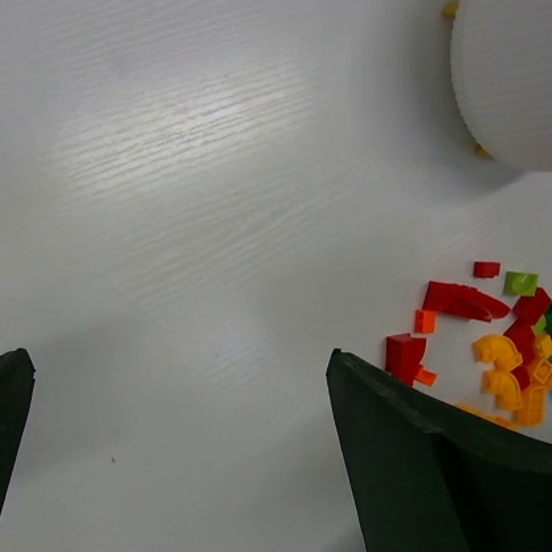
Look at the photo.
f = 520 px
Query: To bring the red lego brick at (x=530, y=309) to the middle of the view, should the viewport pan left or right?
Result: Right.
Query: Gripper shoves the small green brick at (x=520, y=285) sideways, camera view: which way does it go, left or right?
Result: Right.
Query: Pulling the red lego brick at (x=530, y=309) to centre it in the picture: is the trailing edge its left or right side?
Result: Right.
